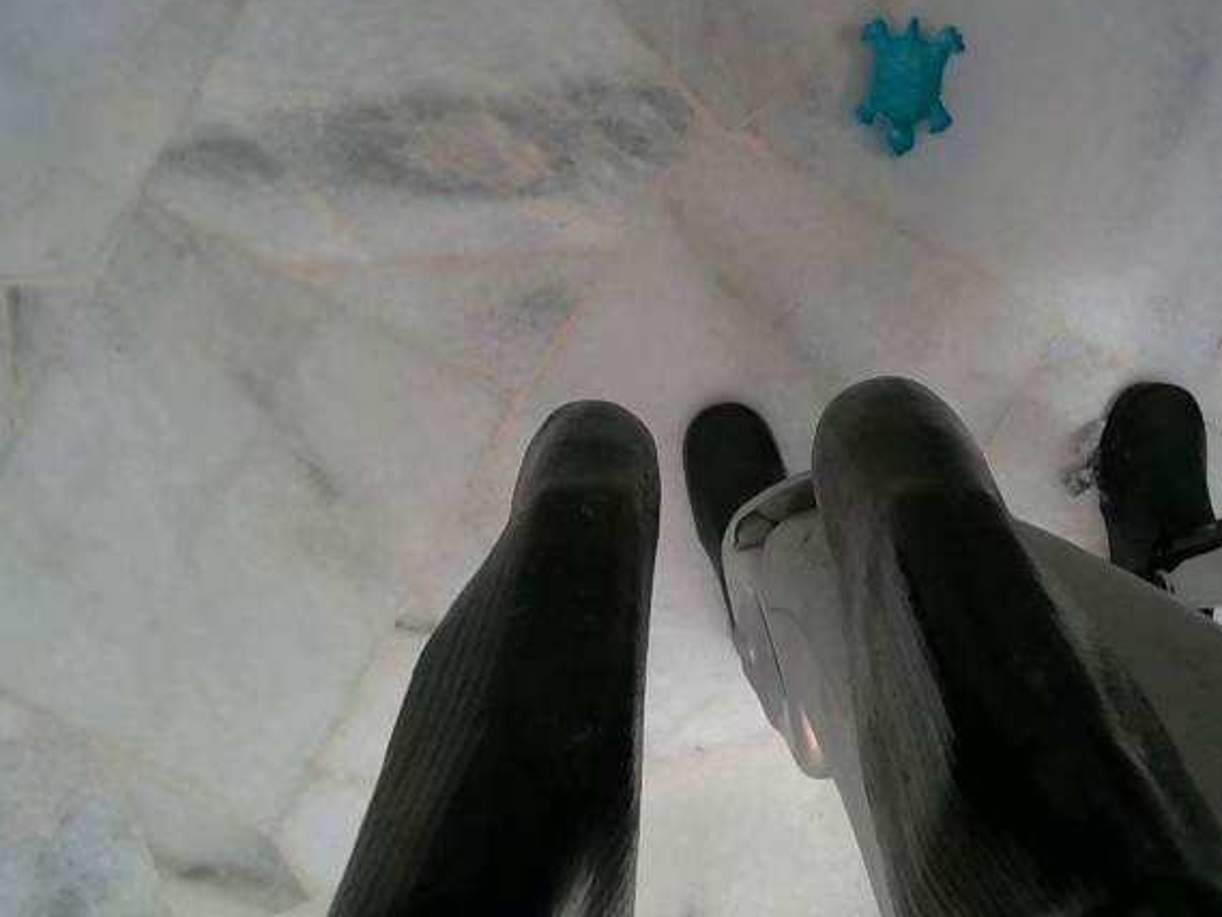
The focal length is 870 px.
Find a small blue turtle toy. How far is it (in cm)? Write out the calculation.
Location: (907, 78)
Edges: (906, 151), (913, 21)
Span in the image = √((913 − 906)² + (151 − 21)²) = 130 px
Actual span ≈ 8.6 cm
Depth = focal length × actual span / span in the image = 870 × 8.6 / 130 = 57.6 cm
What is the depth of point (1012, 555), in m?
0.074
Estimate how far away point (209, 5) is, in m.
0.607
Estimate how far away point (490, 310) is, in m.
0.617
